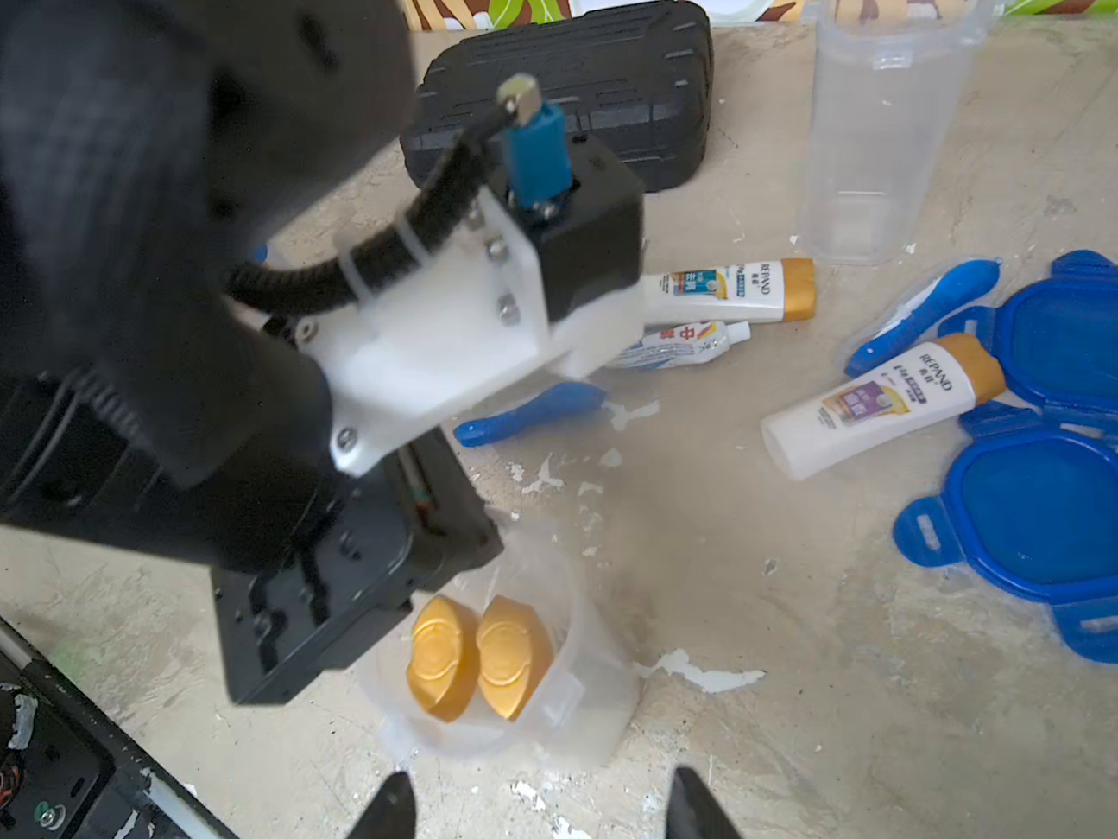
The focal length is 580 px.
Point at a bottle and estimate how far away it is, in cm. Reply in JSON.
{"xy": [944, 377], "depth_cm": 30.9}
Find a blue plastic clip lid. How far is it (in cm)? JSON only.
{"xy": [1093, 345], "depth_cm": 31.2}
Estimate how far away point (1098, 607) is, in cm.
26.1
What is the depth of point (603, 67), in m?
0.440
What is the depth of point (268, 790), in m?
0.341
